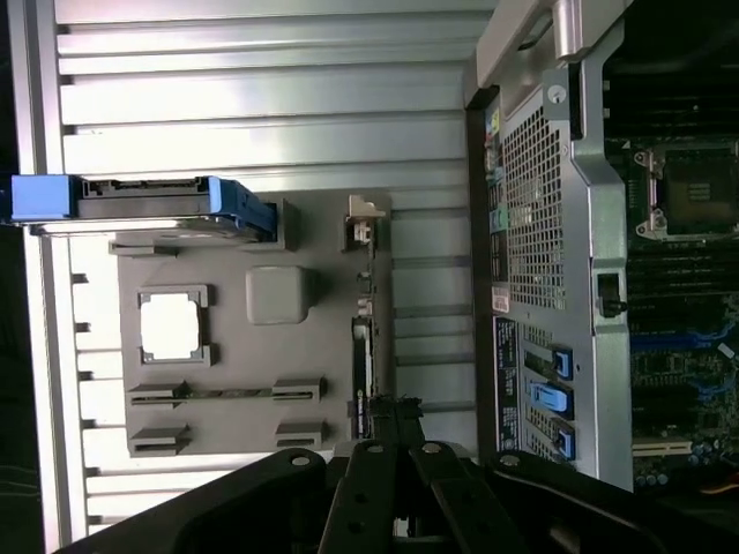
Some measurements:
distance camera point column 493, row 134

Approximately 331 mm.

Looking at this photo, what's the depth of point column 577, row 147?

Approximately 216 mm.

Distance of point column 446, row 252 from the lens?

Approximately 369 mm.

